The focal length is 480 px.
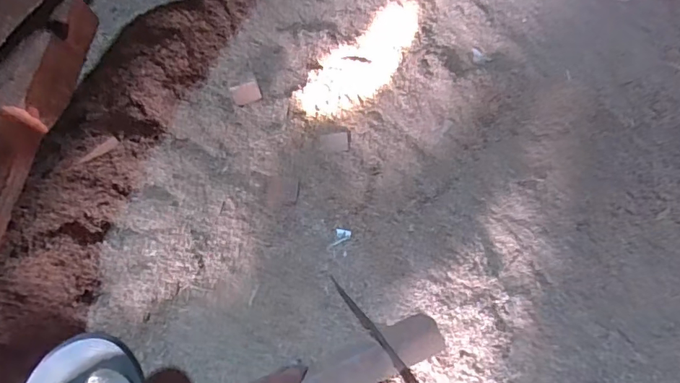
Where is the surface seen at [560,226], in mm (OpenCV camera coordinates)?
(279, 44, 608)

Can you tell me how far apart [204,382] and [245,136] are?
31.6 centimetres

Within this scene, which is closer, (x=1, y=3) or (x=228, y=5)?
(x=1, y=3)

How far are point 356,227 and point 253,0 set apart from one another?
1.351ft

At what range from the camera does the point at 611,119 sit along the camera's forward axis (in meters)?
0.673

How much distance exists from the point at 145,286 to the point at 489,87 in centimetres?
51.5

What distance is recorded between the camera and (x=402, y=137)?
656mm

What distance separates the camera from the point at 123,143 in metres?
0.618

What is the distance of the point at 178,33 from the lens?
0.693 m

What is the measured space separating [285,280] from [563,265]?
340 mm

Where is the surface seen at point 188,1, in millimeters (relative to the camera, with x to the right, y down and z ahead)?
(-231, -289, 734)

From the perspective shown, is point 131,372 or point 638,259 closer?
point 131,372

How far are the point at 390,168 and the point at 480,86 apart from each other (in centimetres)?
17.2

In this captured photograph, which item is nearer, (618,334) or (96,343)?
(96,343)

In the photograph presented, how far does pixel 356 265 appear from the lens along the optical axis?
1.936ft

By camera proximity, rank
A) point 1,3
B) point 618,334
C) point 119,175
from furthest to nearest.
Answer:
point 119,175
point 618,334
point 1,3

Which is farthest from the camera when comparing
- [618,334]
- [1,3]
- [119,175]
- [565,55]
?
[565,55]

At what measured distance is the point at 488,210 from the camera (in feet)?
2.032

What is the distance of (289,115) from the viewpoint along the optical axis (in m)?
0.674

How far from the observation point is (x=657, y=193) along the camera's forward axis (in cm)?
62.5

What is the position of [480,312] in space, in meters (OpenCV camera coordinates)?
(0.166, 0.143, 0.568)

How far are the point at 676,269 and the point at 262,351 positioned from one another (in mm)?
505

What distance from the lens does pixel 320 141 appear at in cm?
65.9
